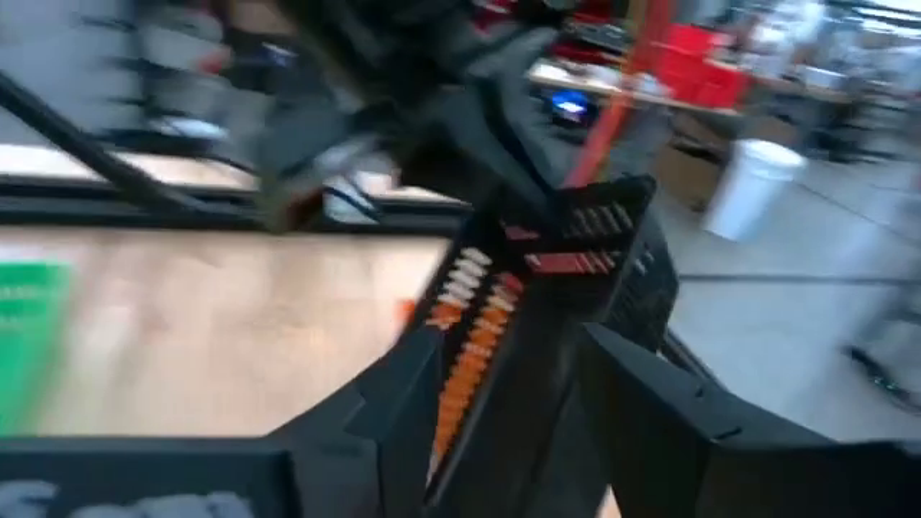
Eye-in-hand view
the black basket at (570, 265) or the green basket at (33, 281) closer to fingers black basket
